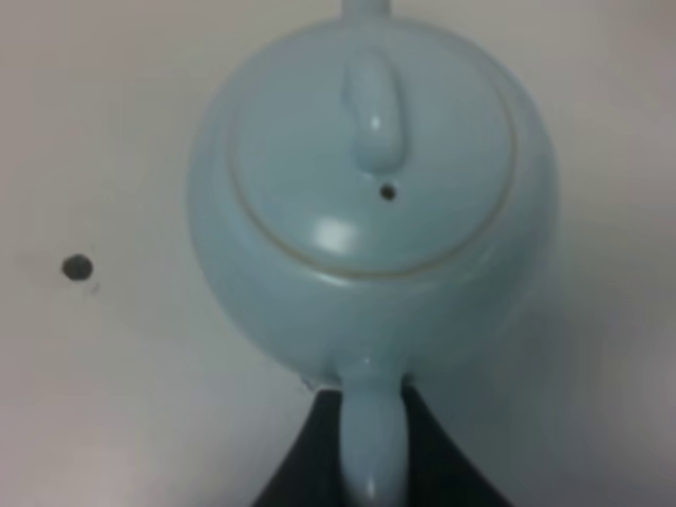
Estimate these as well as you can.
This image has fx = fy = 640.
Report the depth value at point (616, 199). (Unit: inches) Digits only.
8.2

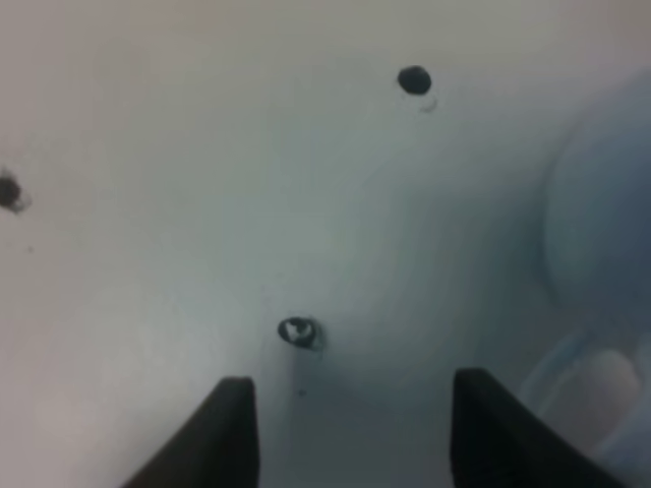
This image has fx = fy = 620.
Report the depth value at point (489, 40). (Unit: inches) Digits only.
6.6

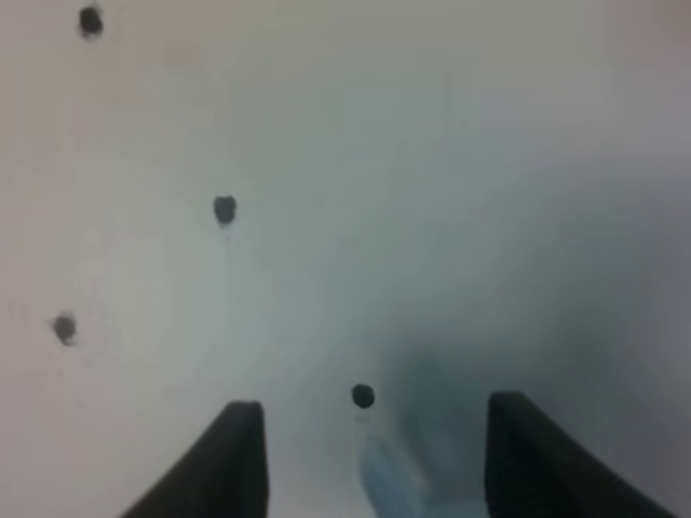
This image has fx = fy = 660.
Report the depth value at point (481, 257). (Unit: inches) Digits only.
9.4

